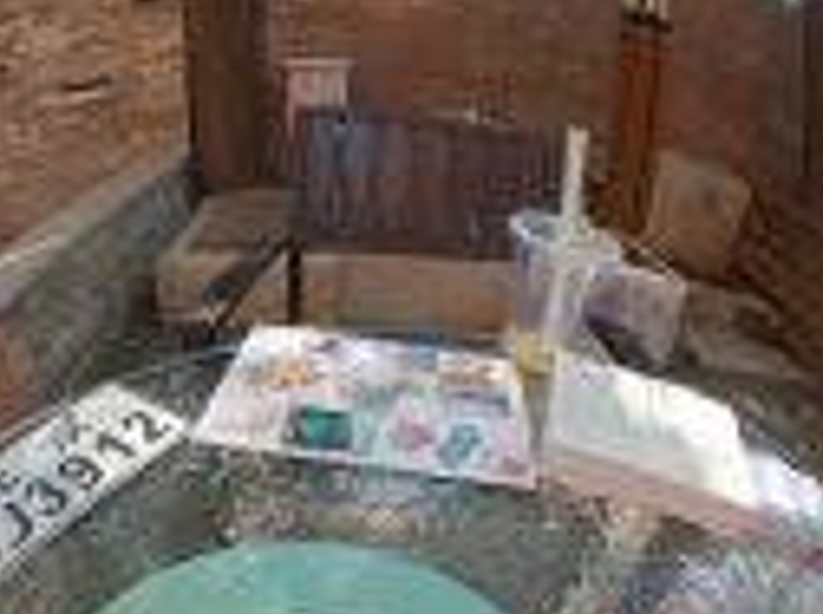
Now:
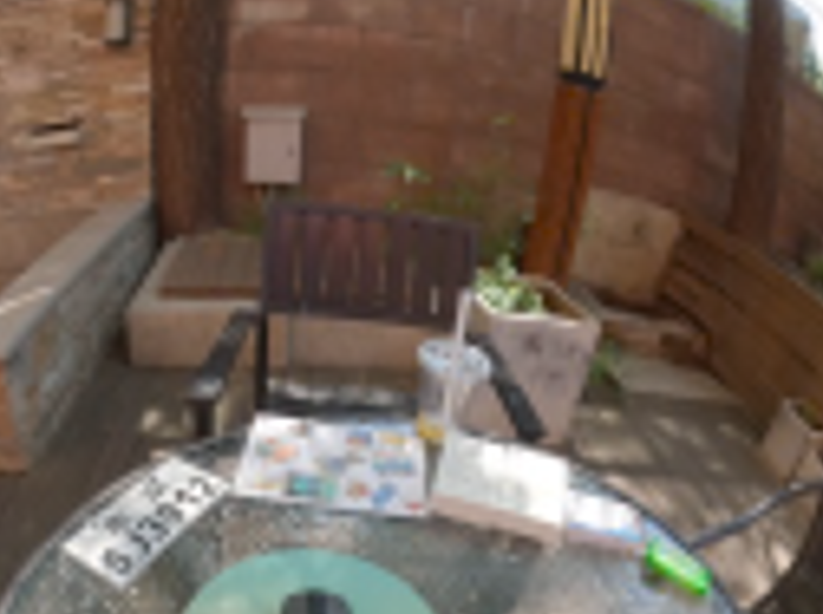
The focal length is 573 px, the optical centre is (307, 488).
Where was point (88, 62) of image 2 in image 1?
[116, 17]
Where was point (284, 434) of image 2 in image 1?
[294, 350]
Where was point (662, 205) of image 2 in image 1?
[731, 172]
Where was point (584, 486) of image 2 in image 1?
[755, 448]
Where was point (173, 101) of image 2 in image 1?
[207, 52]
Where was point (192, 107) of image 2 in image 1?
[229, 58]
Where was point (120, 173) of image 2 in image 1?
[154, 128]
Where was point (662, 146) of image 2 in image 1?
[727, 112]
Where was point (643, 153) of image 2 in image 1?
[708, 117]
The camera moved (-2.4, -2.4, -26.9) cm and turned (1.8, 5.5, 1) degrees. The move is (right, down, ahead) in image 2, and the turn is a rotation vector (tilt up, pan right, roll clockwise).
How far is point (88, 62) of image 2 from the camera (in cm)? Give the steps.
Match in image 1: (116, 17)
Lens distortion: too large to triangulate
Depth ≈ 224.2 cm
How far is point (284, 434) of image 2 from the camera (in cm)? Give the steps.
Match in image 1: (294, 350)
Lens distortion: small
With the camera's turn undone = (294, 350) rotated by (-1.8, -5.5, -1) degrees = (237, 369)
Shift in y = 369 − 434 = -65 px
Pixels from centre = 369 − 488 = -119 px
Depth = (focal length × move down − pixels from centre × move ahead) ÷ shift = (573 × (-2.4) − (-119) × (-26.9)) ÷ (-65) = (-1375.2 − 3201.1) ÷ (-65) = -4576.3 ÷ (-65) = 70.4 cm
